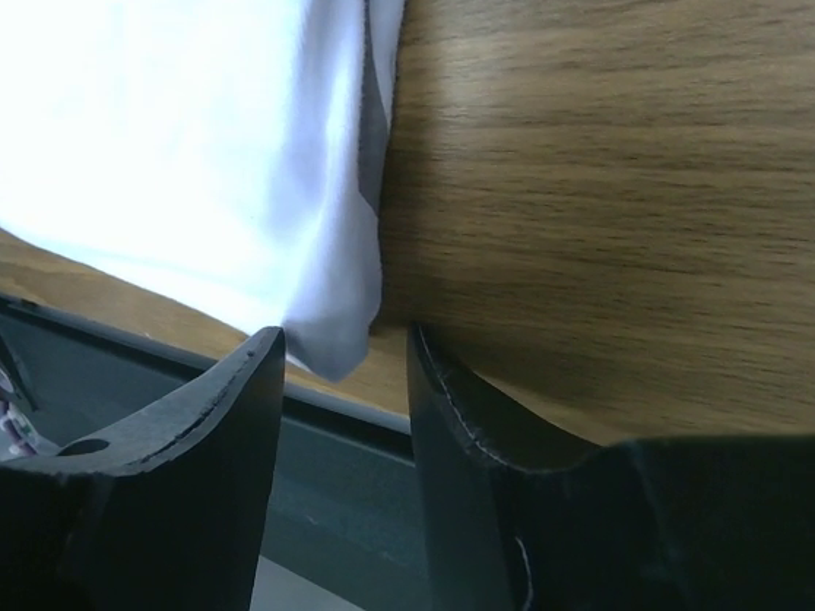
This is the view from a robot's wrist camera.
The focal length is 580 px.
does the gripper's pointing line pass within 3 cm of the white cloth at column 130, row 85 No
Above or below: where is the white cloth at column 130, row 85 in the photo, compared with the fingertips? Above
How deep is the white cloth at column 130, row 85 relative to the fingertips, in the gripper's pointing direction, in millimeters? 38 mm
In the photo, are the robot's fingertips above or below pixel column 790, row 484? Above
